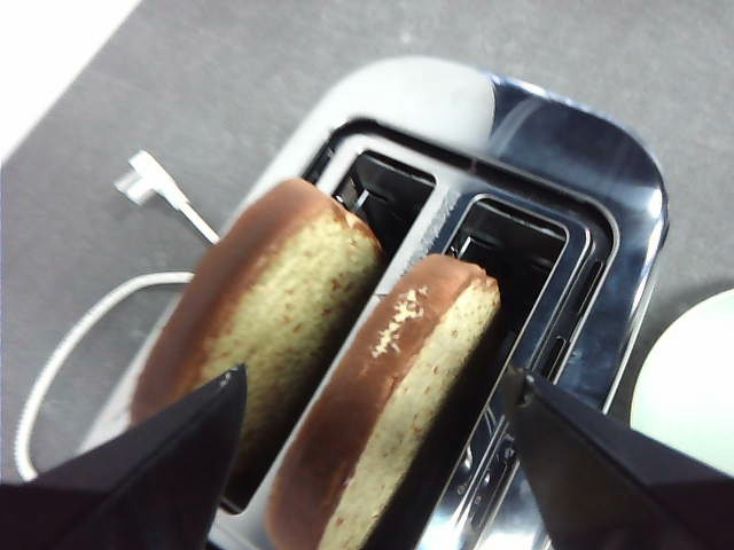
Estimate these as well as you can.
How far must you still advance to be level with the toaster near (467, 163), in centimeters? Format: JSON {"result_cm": 9.6}
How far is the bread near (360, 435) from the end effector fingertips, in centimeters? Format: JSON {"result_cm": 1.4}
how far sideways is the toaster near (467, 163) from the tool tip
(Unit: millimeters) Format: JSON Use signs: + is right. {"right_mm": 37}
